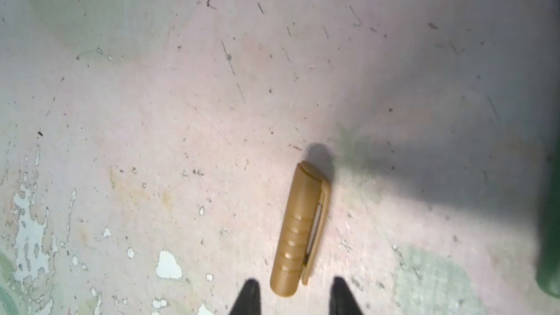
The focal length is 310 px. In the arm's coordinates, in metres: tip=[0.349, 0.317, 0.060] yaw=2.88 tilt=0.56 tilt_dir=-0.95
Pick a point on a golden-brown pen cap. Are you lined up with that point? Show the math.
Golden-brown pen cap: pixel (309, 190)
Spot straight below the gripper: (334, 227)
Error right in the picture ≈ -0.008 m
Error up in the picture ≈ 0.018 m
Picture right, in the arm's axes = (cos(yaw), sin(yaw)) = (cos(2.88), sin(2.88)) = (-0.966, 0.259)
Picture up, in the arm's axes = (-sin(yaw), cos(yaw)) = (-0.259, -0.966)
Move = error right * picture right + error up * picture up = -0.008 * (-0.966, 0.259) + 0.018 * (-0.259, -0.966) = (0.003, -0.019) m
Target = tip + move = (0.349, 0.317) + (0.003, -0.019) = (0.352, 0.298) m
Distance to move = sqrt(0.003^2 + (-0.019)^2) = 0.019 m
Lined up (within 0.02 m)? 0.019 < 0.02, so yes
